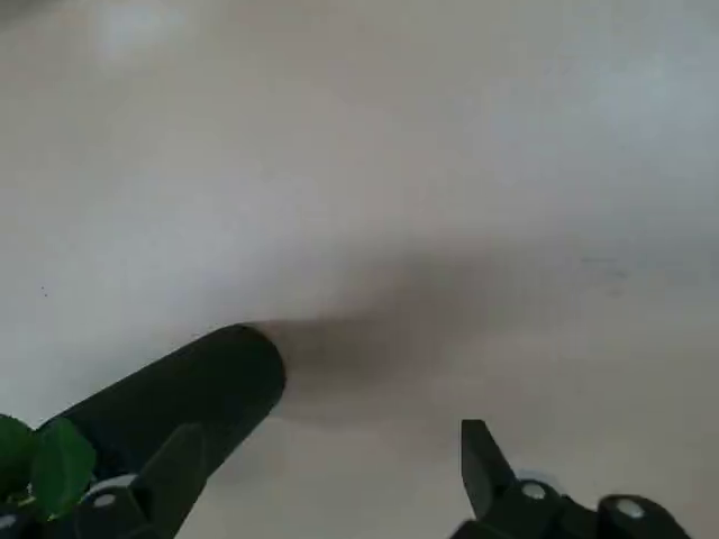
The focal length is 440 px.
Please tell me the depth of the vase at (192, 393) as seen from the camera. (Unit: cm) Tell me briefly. Relative to the camera, the vase at (192, 393) sits at a depth of 30.5 cm.
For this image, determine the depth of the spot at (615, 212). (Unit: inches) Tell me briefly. The estimated depth of the spot at (615, 212) from the camera is 12.4 in.
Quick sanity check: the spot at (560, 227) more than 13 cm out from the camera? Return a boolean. true
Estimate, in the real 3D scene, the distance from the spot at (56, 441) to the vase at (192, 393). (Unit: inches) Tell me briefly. The real-world distance between the spot at (56, 441) and the vase at (192, 393) is approximately 3.3 in.
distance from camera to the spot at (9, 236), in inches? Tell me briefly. The distance from the camera to the spot at (9, 236) is 18.6 in.
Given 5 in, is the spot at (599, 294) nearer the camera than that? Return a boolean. false
